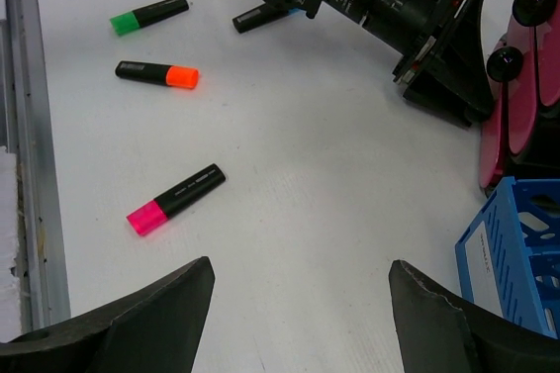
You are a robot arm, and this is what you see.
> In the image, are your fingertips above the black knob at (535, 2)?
no
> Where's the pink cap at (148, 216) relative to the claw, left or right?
left
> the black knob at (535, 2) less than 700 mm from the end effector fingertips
yes
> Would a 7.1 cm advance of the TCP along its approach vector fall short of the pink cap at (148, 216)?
yes
